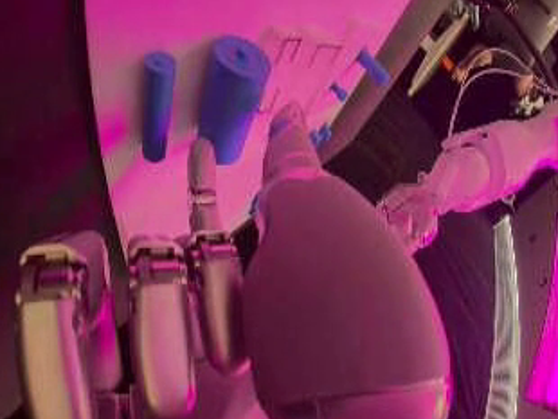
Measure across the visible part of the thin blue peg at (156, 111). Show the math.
True size ~ 4.8 cm
Edge pixels: (153, 161), (160, 53)
Apparent size = sqrt((160 - 153)**2 + (161 - 53)**2) = 108 px
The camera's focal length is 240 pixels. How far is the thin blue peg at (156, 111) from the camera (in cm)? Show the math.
Distance = focal length * true size / apparent size = 240 * 4.8 / 108 = 10.7 cm
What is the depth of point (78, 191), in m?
0.120
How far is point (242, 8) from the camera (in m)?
0.116
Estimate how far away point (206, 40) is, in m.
0.116
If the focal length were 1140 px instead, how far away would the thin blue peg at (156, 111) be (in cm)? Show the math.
Distance = focal length * true size / apparent size = 1140 * 4.8 / 108 = 50.7 cm
